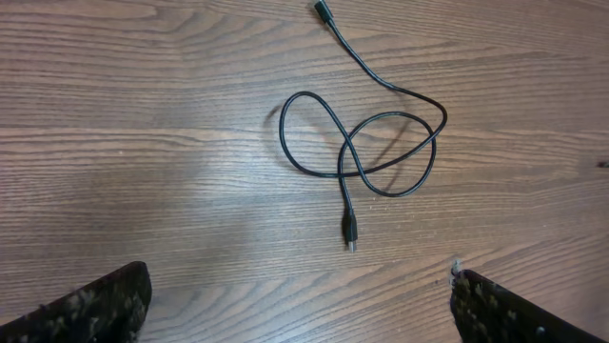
From the end effector fingertips to the small plug at column 349, row 222 it is 26.4 cm.
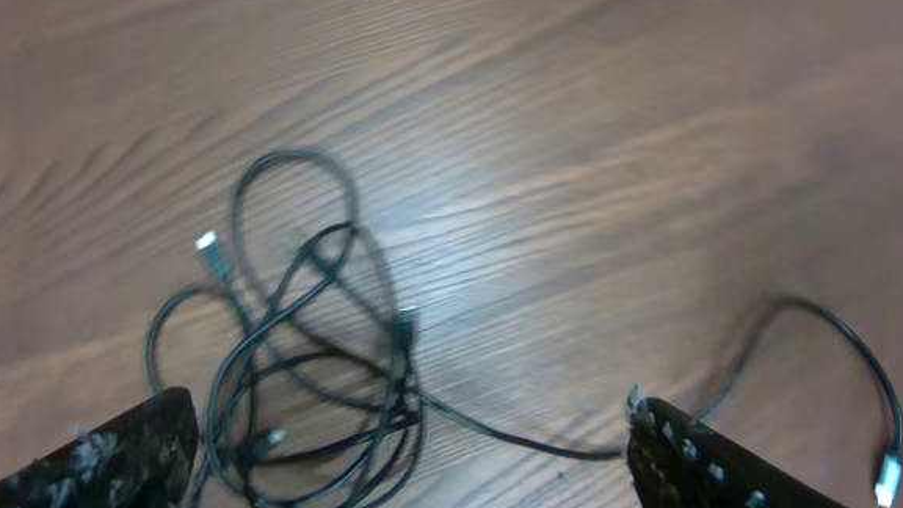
From the end effector fingertips to the small plug at column 886, row 486 it is 43.1 cm.
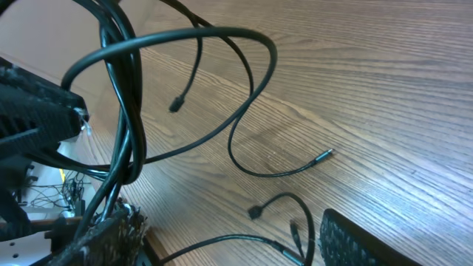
From the end effector fingertips to the black plug at column 255, row 210 it is 29.1 cm.
